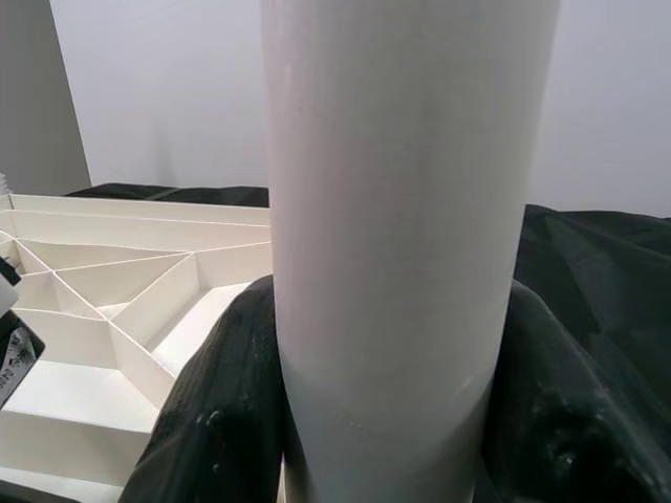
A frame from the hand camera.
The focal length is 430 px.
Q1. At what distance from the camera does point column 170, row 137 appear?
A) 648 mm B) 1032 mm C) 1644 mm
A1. A

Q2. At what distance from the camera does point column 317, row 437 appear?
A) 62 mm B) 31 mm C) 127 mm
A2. A

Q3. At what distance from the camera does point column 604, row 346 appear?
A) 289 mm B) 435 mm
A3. A

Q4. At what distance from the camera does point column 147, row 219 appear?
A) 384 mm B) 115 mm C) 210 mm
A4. A

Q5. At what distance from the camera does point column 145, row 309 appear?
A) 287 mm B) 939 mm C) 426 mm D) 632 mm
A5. A

